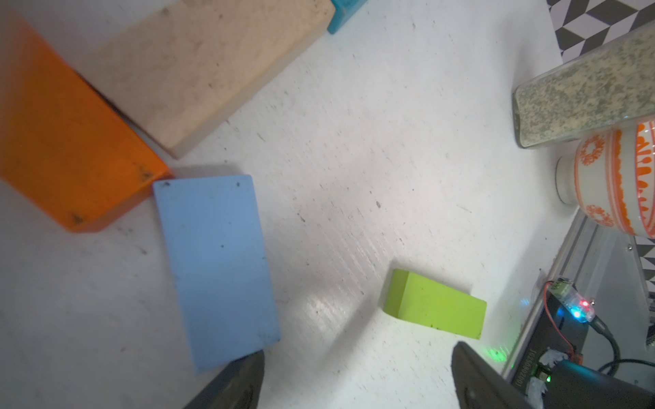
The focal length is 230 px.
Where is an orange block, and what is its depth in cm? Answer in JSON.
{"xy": [76, 161], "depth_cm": 6.0}
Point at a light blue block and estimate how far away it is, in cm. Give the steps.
Location: (208, 208)
Edges: (201, 178), (240, 357)
Span in the image = sqrt((240 - 201)**2 + (357 - 178)**2) = 183 px
Actual span ~ 5.9 cm
Depth = focal length * actual span / span in the image = 230 * 5.9 / 183 = 7.4 cm
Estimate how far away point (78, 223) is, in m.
0.06
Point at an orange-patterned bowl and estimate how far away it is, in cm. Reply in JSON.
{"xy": [606, 176], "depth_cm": 19.2}
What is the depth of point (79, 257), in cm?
6.8
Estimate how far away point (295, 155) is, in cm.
10.1
